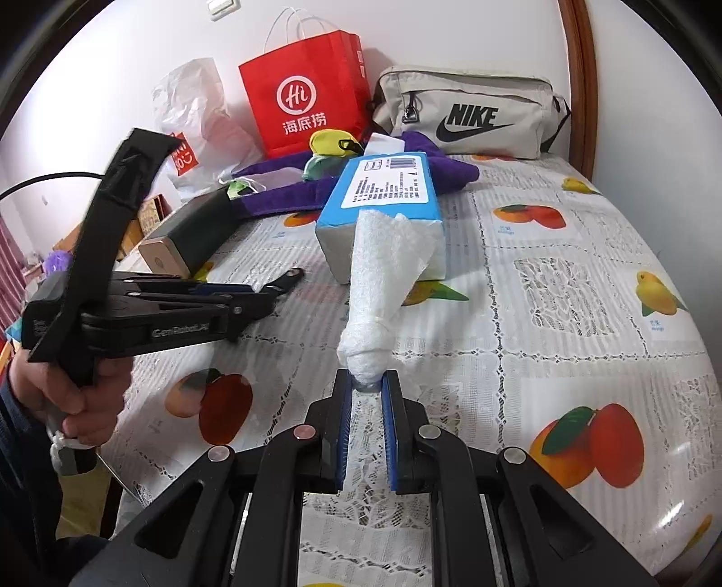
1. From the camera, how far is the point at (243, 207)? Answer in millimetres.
Close to 337 millimetres.
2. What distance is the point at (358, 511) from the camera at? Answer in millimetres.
Looks like 105 millimetres.
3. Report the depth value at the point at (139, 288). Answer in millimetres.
I'd estimate 142 millimetres.
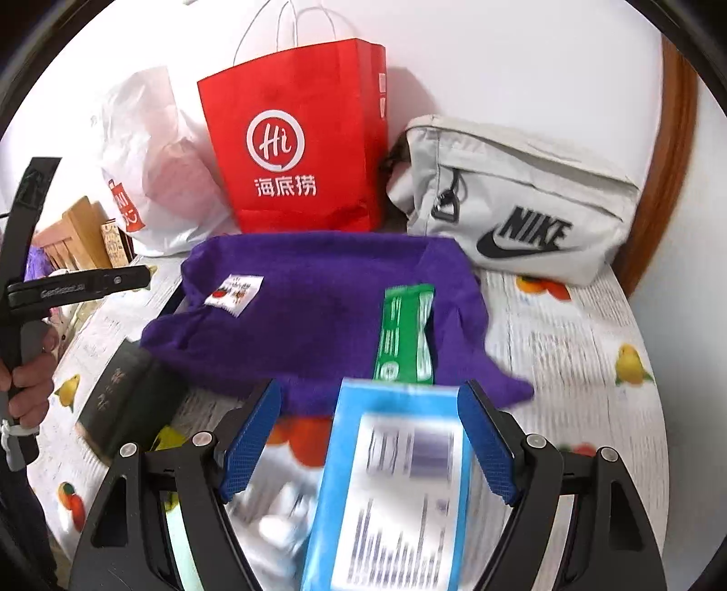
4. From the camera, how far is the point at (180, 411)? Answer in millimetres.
Close to 223 millimetres.
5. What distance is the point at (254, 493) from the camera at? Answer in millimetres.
Looks like 178 millimetres.
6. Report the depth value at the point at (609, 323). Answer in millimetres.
I'd estimate 271 millimetres.
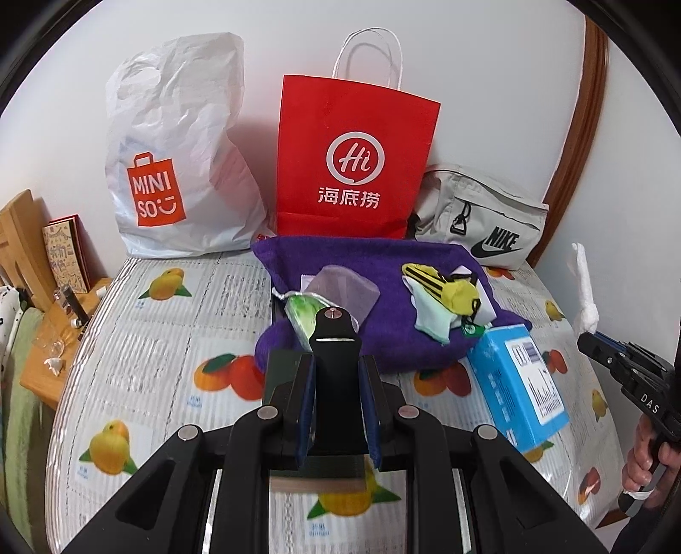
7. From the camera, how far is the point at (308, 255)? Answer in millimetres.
Close to 389 millimetres.
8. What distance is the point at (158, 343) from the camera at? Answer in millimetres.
Looks like 259 millimetres.
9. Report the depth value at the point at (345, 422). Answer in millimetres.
I'd estimate 112 millimetres.
